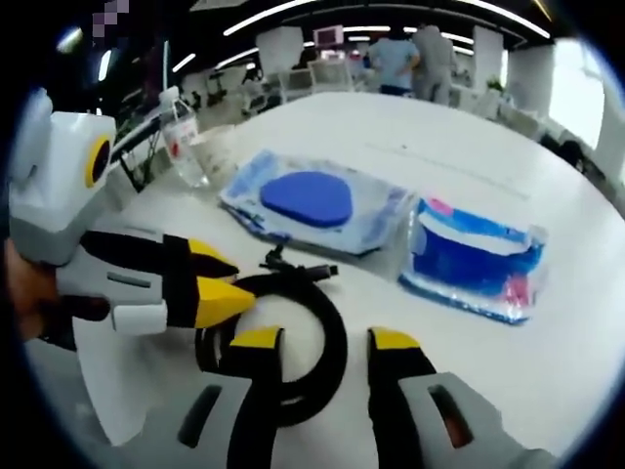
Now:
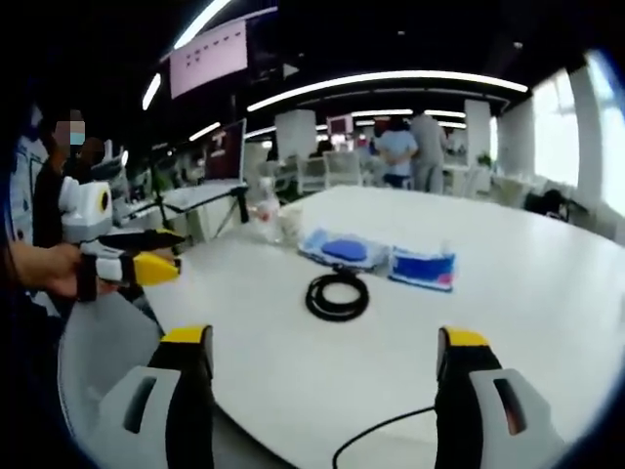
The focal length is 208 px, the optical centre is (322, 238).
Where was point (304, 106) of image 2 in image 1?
[288, 23]
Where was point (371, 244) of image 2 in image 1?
[364, 184]
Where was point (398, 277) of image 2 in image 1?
[426, 286]
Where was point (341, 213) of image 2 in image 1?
[317, 123]
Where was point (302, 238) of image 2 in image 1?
[231, 174]
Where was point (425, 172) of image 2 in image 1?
[428, 87]
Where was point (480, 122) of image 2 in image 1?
[491, 52]
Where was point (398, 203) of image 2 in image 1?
[401, 113]
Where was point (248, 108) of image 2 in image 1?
[225, 33]
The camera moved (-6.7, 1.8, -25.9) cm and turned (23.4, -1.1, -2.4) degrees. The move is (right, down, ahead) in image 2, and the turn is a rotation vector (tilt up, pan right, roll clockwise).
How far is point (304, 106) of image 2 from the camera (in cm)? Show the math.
Same point in image 1: (288, 23)
Lens distortion: too large to triangulate
Depth by eye ≈ 507.9 cm
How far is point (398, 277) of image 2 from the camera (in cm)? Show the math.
Same point in image 1: (426, 286)
Lens distortion: too large to triangulate
Depth by eye ≈ 37.1 cm
